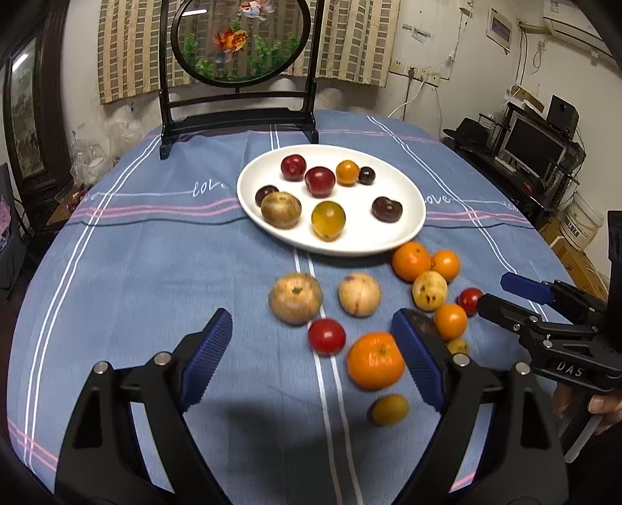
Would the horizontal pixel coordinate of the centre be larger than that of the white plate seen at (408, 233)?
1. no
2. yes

1

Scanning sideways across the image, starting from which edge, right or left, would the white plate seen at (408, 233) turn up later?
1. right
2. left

2

